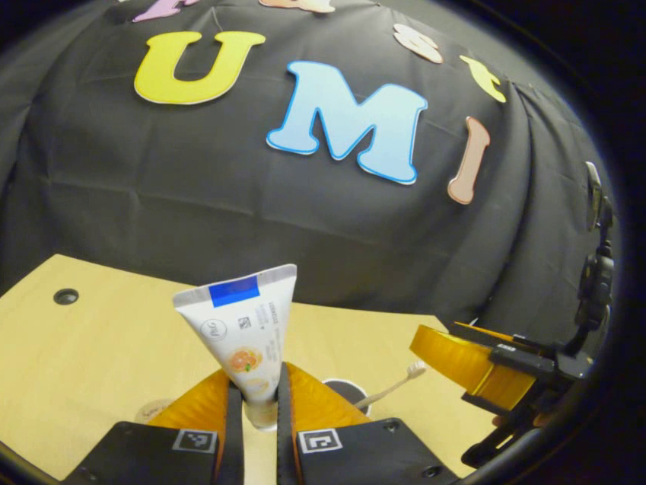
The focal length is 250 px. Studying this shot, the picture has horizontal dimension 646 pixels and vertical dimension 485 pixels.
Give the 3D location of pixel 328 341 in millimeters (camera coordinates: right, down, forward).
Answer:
(22, 244, 498)

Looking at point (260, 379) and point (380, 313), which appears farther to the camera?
point (380, 313)

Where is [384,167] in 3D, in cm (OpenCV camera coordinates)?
(17.7, -22.8, 62.7)

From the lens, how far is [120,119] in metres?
0.409

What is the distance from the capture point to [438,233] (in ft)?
2.372

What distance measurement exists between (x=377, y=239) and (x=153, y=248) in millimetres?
619

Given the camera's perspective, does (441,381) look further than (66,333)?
Yes

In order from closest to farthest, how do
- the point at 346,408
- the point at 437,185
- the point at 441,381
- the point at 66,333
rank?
the point at 346,408 → the point at 66,333 → the point at 441,381 → the point at 437,185

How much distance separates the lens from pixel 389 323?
0.654 meters

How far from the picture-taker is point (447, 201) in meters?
0.698

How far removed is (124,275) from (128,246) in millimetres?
125

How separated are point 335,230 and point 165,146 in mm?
507

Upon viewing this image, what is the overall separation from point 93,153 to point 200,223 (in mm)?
419

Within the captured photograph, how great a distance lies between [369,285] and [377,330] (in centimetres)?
16.6

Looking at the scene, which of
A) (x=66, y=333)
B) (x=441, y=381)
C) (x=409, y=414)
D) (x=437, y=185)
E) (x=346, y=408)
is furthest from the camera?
(x=437, y=185)

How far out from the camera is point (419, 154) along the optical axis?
0.634 meters

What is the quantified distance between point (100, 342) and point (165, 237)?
0.360 meters

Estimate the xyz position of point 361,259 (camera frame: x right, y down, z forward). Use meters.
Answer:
(0.109, 0.052, 0.685)

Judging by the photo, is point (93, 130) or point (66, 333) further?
point (93, 130)

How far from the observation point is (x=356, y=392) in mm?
263

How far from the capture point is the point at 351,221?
2.120 ft

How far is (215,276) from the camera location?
0.595 meters

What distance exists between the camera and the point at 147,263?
0.534 metres
